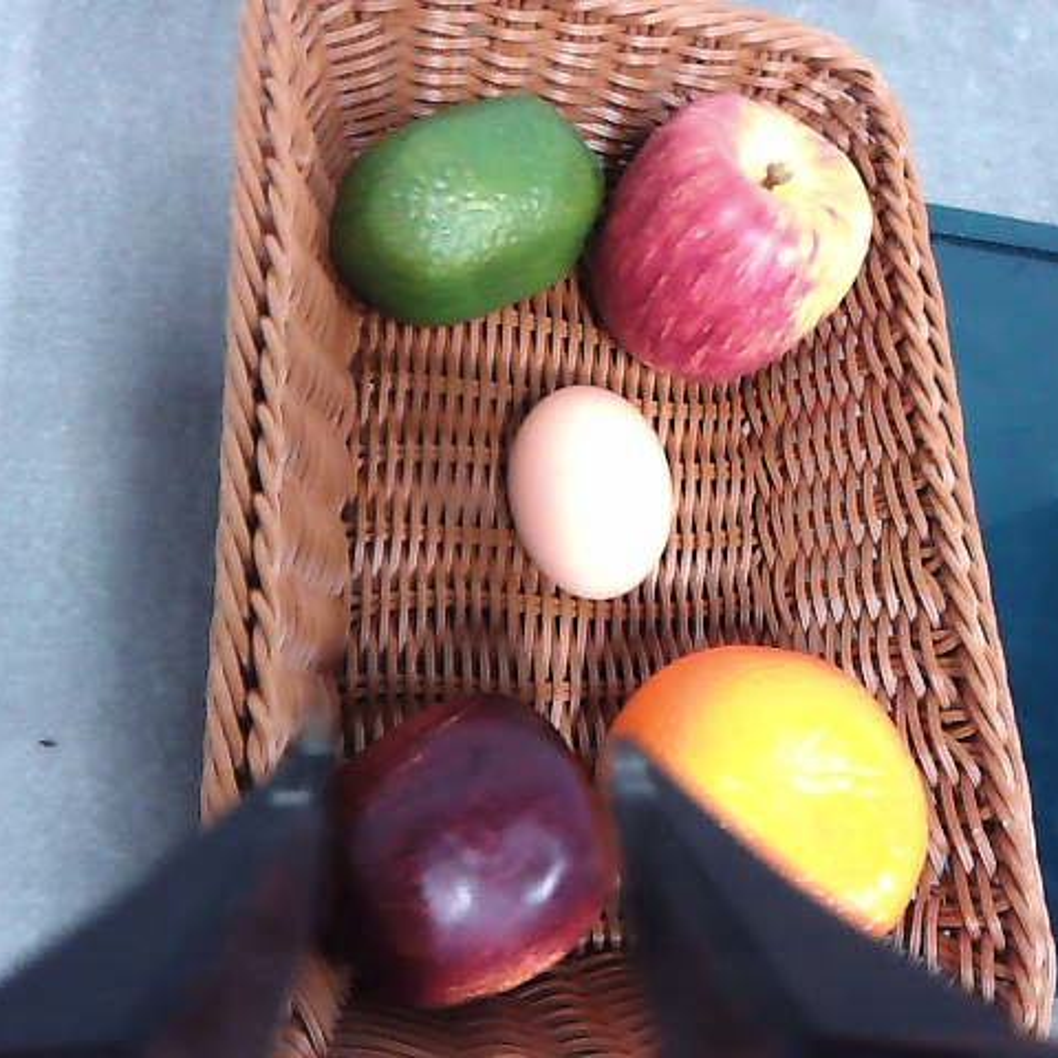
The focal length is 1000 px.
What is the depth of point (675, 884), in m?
0.10
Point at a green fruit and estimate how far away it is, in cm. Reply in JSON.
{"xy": [466, 203], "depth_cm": 25.3}
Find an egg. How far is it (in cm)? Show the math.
Position in the image: (594, 492)
Edges: (569, 386), (612, 598)
Size in pixels = √((612 - 569)² + (598 - 386)²) = 216 px
True size ≈ 5.9 cm
Depth = focal length × true size / size in pixels = 1000 × 5.9 / 216 = 27.3 cm
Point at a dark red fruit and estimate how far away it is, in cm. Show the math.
Position in the image: (472, 847)
Edges: (446, 701), (493, 995)
Size in pixels = √((493 - 446)² + (995 - 701)²) = 298 px
True size ≈ 6.1 cm
Depth = focal length × true size / size in pixels = 1000 × 6.1 / 298 = 20.5 cm
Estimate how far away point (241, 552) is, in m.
0.21
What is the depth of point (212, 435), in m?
0.28
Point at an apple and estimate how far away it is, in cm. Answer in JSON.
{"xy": [730, 234], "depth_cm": 25.5}
